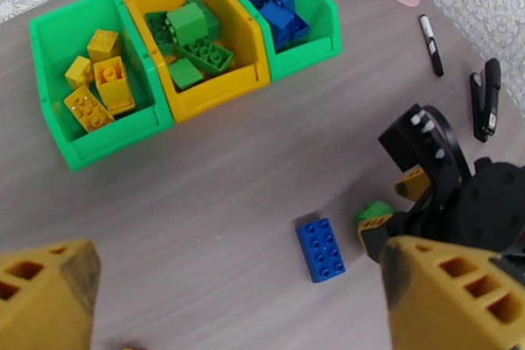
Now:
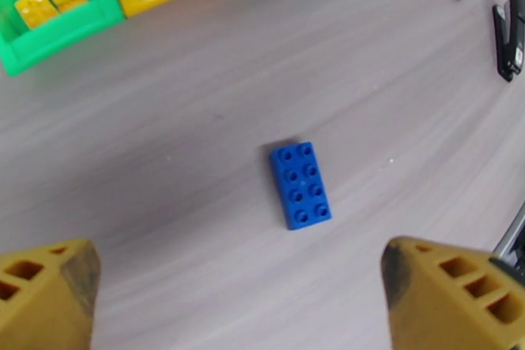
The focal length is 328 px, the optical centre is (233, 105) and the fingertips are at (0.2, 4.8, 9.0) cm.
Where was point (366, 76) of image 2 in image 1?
[367, 158]
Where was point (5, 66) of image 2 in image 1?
[68, 163]
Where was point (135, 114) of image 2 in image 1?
[189, 204]
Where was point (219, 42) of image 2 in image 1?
[251, 142]
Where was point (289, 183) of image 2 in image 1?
[313, 249]
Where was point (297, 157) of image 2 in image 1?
[319, 230]
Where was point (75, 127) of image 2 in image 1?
[138, 215]
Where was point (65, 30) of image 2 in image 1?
[123, 134]
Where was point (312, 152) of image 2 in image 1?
[329, 225]
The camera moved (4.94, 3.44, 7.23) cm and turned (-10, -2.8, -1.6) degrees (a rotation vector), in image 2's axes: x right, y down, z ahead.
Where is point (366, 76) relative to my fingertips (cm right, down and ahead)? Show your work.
In image 1: (367, 158)
Lens distortion: too large to triangulate
Depth ≈ 29.6 cm
Right of the camera ≈ 12.9 cm
Down from the camera ≈ -2.8 cm
From the fingertips = (right, down, depth) - fingertips = (12.9, -2.8, 29.6) - (0.2, 4.8, 9.0) = (12.7, -7.6, 20.6) cm
Between the fingers? no
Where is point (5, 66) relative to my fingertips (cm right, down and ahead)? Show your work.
In image 1: (68, 163)
Lens distortion: too large to triangulate
Depth ≈ 22.8 cm
Right of the camera ≈ -19.9 cm
Down from the camera ≈ -3.4 cm
From the fingertips = (right, down, depth) - fingertips = (-19.9, -3.4, 22.8) - (0.2, 4.8, 9.0) = (-20.1, -8.2, 13.8) cm
Between the fingers? no
